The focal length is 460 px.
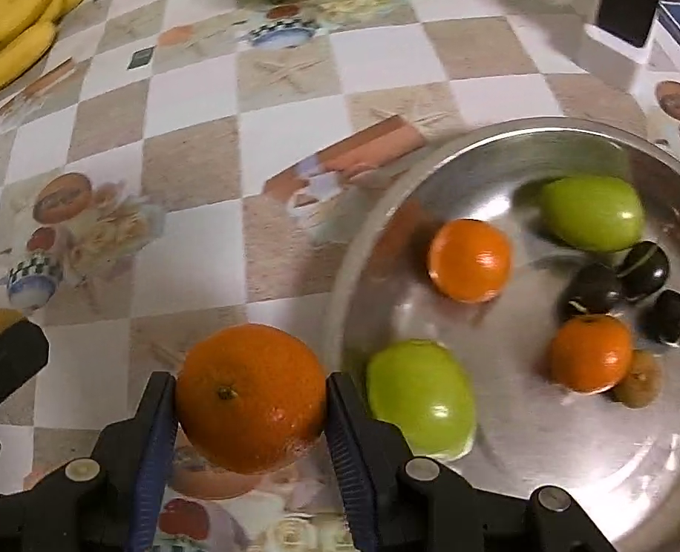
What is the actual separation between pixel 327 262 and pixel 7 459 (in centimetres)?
22.1

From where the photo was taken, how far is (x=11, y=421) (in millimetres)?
209

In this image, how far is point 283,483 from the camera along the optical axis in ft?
0.615

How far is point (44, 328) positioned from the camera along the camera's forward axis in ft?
0.755

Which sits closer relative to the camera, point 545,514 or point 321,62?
point 545,514

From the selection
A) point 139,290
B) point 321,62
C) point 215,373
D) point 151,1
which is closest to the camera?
point 215,373

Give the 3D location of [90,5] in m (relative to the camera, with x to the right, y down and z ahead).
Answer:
(-0.250, -0.292, 0.366)

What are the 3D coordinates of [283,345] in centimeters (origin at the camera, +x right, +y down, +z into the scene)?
(-1.3, 1.7, 10.7)

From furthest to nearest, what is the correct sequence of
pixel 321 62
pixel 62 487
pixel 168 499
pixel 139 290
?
1. pixel 321 62
2. pixel 139 290
3. pixel 168 499
4. pixel 62 487

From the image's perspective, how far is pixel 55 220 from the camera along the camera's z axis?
25.9 cm

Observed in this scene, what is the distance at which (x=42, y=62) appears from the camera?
341 mm

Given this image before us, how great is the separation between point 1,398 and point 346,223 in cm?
17.5

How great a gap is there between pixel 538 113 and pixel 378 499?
24.6cm

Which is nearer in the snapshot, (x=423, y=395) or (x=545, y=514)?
(x=545, y=514)

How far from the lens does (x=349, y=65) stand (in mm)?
271

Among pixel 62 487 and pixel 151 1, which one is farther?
pixel 151 1

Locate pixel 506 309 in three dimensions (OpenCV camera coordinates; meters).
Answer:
(0.079, 0.015, 0.205)

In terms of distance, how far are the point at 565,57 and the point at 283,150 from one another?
0.206m

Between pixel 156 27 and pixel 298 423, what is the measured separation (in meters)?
0.361

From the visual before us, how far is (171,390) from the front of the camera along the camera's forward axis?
10.3 cm

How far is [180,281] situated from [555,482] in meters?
0.212

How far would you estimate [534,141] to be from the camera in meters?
0.205

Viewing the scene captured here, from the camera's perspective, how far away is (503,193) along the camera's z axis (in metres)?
0.219
